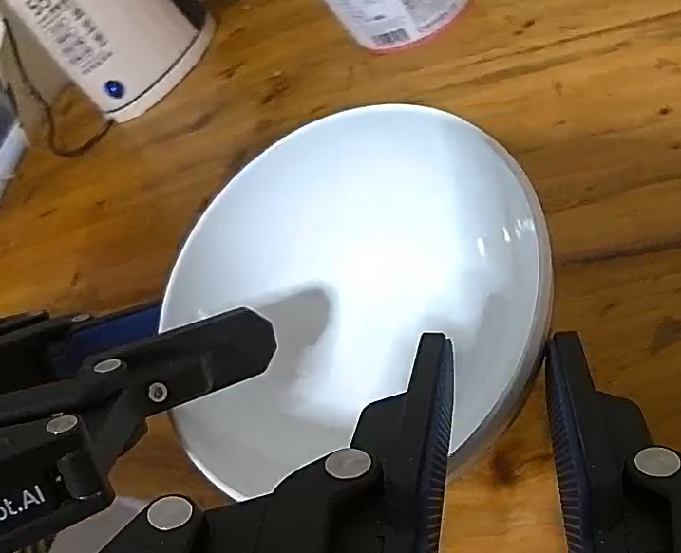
**Question:** In this picture, how far from the camera is the spot at pixel x=163, y=368?
**Answer:** Maybe 13.9cm.

**Question:** What's the range from the camera to the spot at pixel x=586, y=270?
**Answer:** It's roughly 21.6cm from the lens.

**Question:** At what distance from the camera does the spot at pixel x=79, y=219 appear?
**Answer:** Roughly 47.3cm from the viewpoint.

**Question:** Is the spot at pixel x=582, y=433 nearer than 14cm to the camera or not?
**Answer:** Yep.

**Question:** Hey, which is nearer the camera, the spot at pixel x=24, y=203 or the spot at pixel x=113, y=211?
**Answer:** That's the spot at pixel x=113, y=211.

**Question:** I want to know how far the spot at pixel x=89, y=175 is from the camera.
**Answer:** Its depth is about 50.8cm.

**Question:** Find the distance between the spot at pixel x=163, y=368 and the spot at pixel x=113, y=211.
**Answer:** Around 34.4cm.

**Question:** What is the true 3D distance from the spot at pixel x=582, y=433 to the spot at pixel x=79, y=219?
**Answer:** 47.6cm or so.

